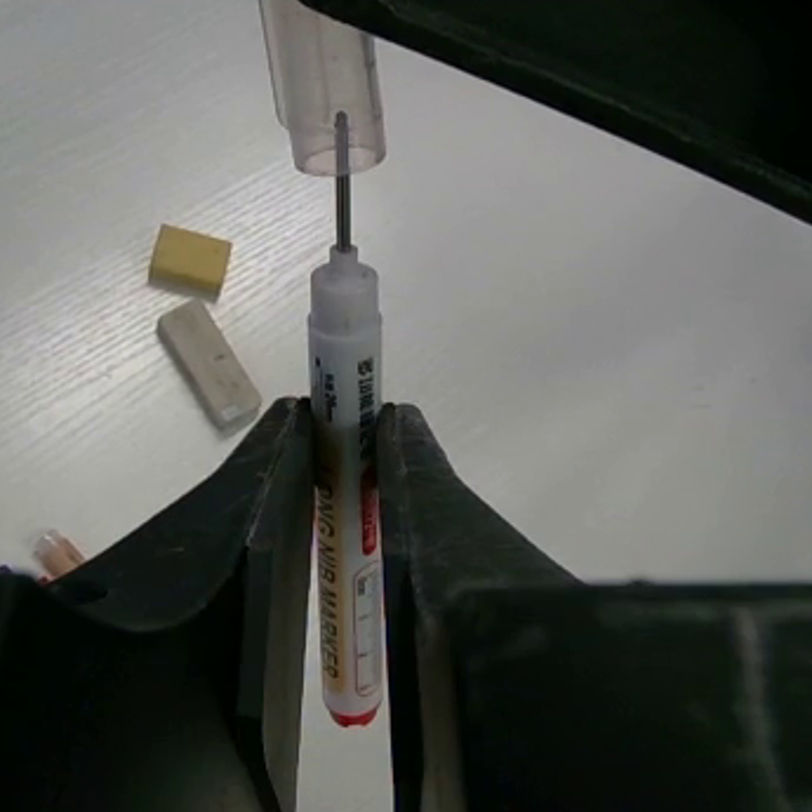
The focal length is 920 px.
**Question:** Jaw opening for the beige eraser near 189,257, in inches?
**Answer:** 1.3 inches

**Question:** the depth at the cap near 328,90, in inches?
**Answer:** 4.4 inches

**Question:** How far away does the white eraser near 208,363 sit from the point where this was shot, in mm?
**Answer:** 385 millimetres

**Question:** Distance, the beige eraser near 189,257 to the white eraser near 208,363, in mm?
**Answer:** 49 millimetres

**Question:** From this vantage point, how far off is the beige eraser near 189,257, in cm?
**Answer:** 39.9 centimetres

